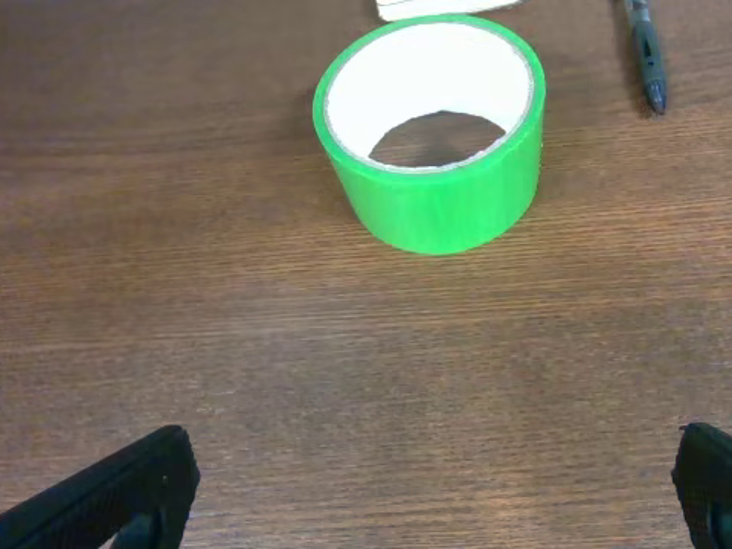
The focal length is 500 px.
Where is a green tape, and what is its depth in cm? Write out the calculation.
Pixel: (435, 211)
Edge pixels: (340, 180), (543, 81)
Size in the image = √((543 − 340)² + (180 − 81)²) = 226 px
Actual size ≈ 8.3 cm
Distance from the camera = focal length × actual size ÷ size in the image = 500 × 8.3 ÷ 226 = 18.4 cm
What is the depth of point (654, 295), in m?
0.192
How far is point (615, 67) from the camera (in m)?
0.249
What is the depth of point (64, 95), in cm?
29.0
